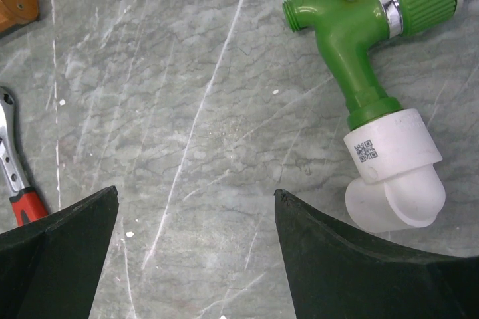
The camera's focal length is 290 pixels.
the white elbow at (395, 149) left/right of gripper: right
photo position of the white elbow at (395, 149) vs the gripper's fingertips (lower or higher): higher
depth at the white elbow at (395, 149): 14 centimeters
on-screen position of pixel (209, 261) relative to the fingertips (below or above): below
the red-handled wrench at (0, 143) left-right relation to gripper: left
